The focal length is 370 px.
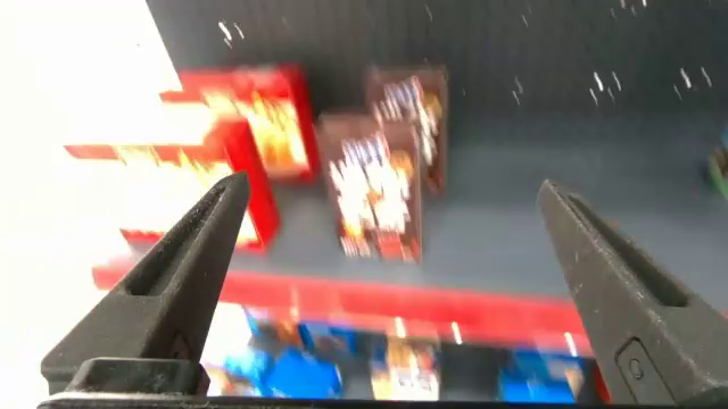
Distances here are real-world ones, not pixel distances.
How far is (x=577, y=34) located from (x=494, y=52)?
102 millimetres

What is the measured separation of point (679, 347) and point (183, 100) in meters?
0.54

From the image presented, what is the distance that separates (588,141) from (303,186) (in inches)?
16.76

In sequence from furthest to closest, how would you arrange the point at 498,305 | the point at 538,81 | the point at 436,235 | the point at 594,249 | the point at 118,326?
the point at 538,81, the point at 436,235, the point at 498,305, the point at 594,249, the point at 118,326

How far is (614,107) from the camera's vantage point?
20.21 inches

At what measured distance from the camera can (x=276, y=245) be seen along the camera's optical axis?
0.44 meters

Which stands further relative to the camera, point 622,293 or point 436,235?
point 436,235

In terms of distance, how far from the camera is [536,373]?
580 millimetres

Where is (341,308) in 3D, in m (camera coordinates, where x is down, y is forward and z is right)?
(0.106, 0.394, -0.022)

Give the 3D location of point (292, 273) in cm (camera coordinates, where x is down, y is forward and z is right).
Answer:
(7.0, 40.6, -7.6)

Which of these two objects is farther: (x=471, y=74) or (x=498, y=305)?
(x=471, y=74)

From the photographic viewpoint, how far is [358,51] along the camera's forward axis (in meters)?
0.53

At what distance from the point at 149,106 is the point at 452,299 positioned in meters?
0.42

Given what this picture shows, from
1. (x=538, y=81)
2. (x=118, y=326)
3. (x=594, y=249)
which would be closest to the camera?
(x=118, y=326)

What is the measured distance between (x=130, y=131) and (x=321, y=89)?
0.28 metres

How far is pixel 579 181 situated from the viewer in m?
0.48

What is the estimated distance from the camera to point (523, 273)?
0.37 m

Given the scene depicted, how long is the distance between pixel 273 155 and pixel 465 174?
0.882ft

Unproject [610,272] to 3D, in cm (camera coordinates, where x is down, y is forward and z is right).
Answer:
(1.5, 8.4, 5.7)

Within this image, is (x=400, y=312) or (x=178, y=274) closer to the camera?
(x=178, y=274)

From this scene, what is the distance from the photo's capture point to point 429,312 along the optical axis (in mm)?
371

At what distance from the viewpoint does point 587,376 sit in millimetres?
620

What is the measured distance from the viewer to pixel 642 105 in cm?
50.4
